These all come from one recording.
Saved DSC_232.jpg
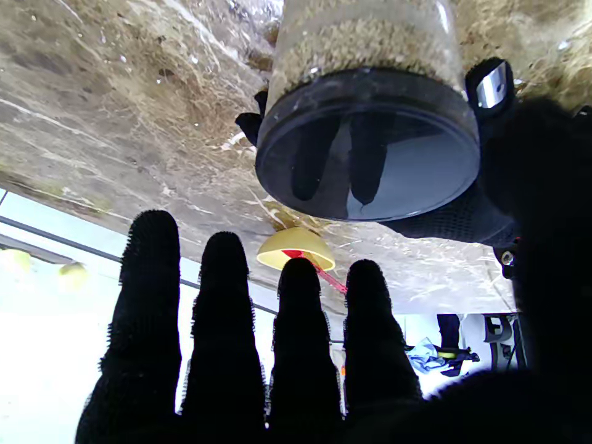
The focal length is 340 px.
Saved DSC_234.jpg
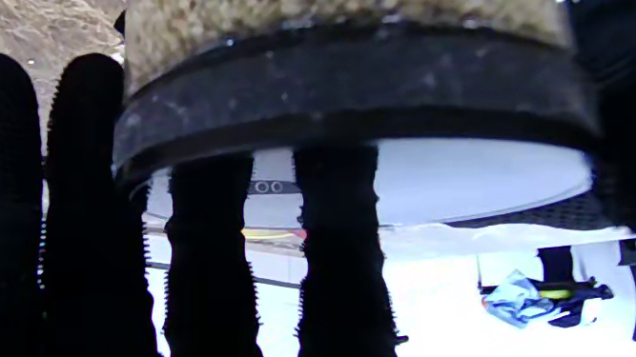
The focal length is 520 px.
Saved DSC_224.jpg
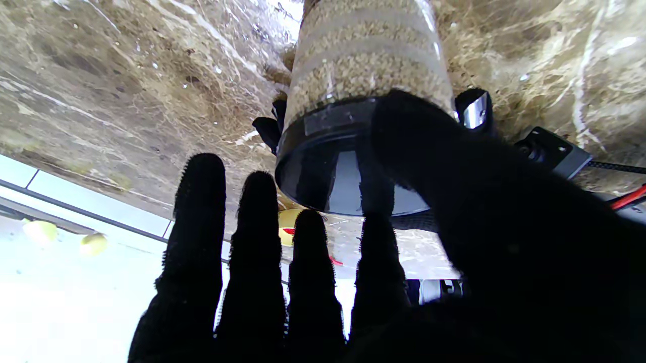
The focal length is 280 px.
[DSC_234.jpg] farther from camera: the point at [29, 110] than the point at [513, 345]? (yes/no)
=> no
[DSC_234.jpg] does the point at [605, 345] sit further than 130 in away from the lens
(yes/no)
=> no
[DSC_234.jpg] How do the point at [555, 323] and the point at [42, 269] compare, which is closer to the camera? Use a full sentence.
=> Of the point at [555, 323] and the point at [42, 269], the one in front from the camera's view is the point at [42, 269].
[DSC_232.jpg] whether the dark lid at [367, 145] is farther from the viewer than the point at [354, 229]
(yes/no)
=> no
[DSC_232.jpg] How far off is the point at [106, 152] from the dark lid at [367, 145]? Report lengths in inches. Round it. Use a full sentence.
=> The dark lid at [367, 145] and the point at [106, 152] sit about 11 in from each other.
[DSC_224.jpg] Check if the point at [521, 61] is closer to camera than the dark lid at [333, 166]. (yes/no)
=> no
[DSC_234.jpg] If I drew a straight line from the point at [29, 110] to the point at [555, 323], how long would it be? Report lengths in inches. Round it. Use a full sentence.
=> Measured in 3D, the distance from the point at [29, 110] to the point at [555, 323] is 93 in.
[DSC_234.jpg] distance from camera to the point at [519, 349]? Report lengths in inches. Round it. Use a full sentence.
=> The scene depth at the point at [519, 349] is 84 in.
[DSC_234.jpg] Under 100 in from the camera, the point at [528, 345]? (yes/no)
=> yes
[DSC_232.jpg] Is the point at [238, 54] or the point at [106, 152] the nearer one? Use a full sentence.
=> Comparing the point at [238, 54] and the point at [106, 152], the smaller distance from the camera belongs to the point at [238, 54].
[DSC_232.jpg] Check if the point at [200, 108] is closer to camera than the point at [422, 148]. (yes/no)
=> no
